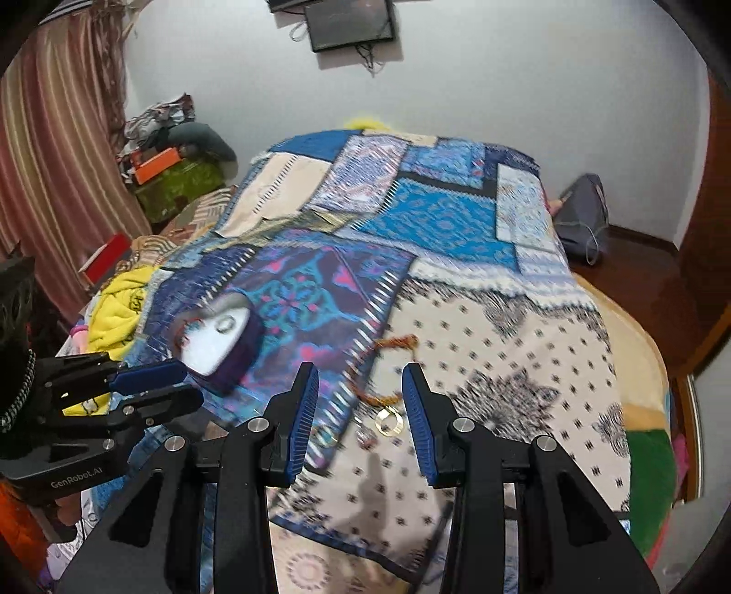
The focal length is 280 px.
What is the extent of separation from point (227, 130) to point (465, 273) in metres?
1.77

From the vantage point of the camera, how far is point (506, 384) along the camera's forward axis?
19.5 cm

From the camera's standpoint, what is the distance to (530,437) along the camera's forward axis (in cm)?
14.1

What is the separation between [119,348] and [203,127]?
4.841ft

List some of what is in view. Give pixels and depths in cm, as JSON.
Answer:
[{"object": "grey bag", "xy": [584, 210], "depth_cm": 94.5}]

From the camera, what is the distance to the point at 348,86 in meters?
1.10

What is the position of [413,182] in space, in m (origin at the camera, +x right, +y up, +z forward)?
(0.124, 0.261, 0.570)

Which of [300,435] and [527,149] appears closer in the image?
[300,435]

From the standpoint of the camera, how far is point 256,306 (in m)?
0.30

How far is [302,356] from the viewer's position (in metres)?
0.26

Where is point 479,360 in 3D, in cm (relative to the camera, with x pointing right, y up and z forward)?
(10.7, -5.0, 22.5)

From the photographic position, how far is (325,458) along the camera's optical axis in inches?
7.52

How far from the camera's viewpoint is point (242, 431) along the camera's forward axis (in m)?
0.07

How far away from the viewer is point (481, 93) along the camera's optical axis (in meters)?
0.94

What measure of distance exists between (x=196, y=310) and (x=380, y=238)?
0.27 m

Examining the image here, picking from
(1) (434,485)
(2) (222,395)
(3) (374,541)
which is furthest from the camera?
(2) (222,395)

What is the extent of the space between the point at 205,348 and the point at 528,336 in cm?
29.9

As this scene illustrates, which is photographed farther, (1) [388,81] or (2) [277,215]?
(1) [388,81]
